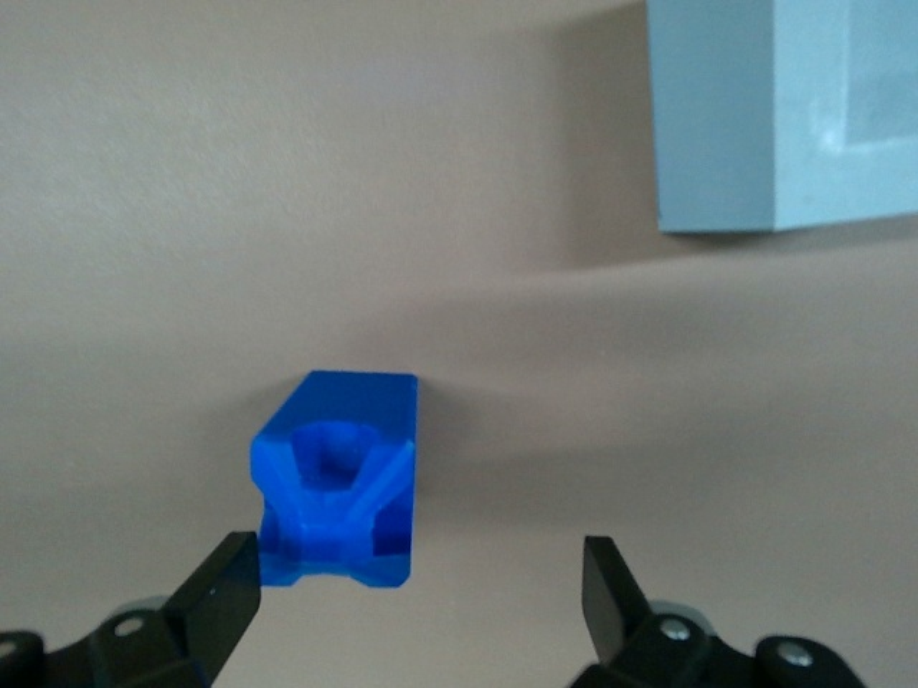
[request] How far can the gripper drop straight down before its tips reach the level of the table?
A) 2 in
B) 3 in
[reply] B)
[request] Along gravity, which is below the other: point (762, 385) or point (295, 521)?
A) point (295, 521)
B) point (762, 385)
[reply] B)
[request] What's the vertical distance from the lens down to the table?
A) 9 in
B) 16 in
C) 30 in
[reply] A)
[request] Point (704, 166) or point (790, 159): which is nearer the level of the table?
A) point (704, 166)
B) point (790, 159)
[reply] A)
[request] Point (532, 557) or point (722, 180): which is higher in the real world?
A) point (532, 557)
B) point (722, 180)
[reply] B)
